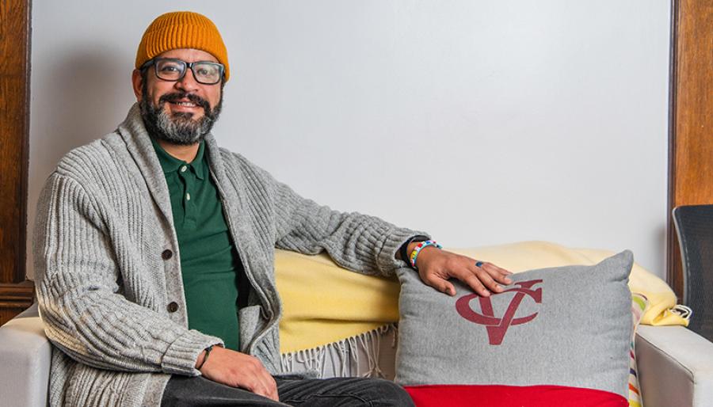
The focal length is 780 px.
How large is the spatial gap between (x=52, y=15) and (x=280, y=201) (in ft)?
2.97

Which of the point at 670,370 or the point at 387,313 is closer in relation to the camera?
the point at 670,370

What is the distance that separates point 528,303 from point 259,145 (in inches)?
38.0

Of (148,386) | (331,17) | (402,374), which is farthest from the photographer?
(331,17)

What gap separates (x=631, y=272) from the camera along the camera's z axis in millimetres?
2166

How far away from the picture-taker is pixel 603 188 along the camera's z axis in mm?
2367

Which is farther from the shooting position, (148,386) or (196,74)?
(196,74)

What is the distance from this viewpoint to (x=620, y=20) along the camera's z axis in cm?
231

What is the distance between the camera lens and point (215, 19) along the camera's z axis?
2318 mm

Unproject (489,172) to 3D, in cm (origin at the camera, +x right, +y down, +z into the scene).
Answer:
(40, -10, 237)

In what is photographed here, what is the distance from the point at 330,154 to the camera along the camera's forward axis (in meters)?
2.36

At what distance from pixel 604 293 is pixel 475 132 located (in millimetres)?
718

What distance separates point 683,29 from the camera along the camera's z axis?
228 centimetres

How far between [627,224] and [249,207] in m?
1.15

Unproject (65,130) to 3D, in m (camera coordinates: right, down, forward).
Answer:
(-0.88, -0.22, 2.36)

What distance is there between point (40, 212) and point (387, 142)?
1.03 metres

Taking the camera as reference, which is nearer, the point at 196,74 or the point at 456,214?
the point at 196,74

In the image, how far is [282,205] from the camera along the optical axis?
2164 millimetres

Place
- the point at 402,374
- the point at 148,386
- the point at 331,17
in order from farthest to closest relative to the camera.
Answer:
the point at 331,17 > the point at 402,374 > the point at 148,386

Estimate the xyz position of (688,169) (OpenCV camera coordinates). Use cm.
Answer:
(99, -10, 232)

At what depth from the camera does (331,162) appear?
2363 mm

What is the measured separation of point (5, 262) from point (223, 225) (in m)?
0.84

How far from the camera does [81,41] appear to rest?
2330mm
